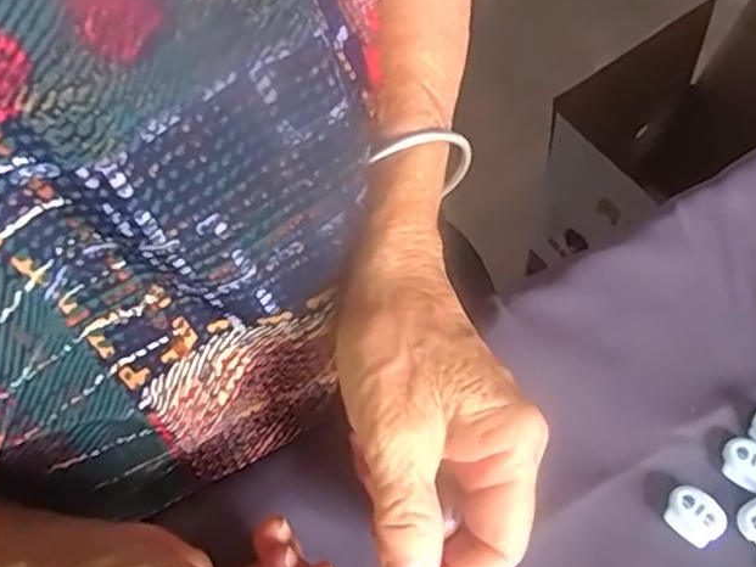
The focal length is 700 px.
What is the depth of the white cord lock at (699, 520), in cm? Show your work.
Edges: (670, 492), (720, 537)
True size ≈ 2.6 cm
Apparent size = √((720 - 670)² + (537 - 492)²) = 67 px
Depth = focal length × true size / apparent size = 700 × 2.6 / 67 = 27.2 cm
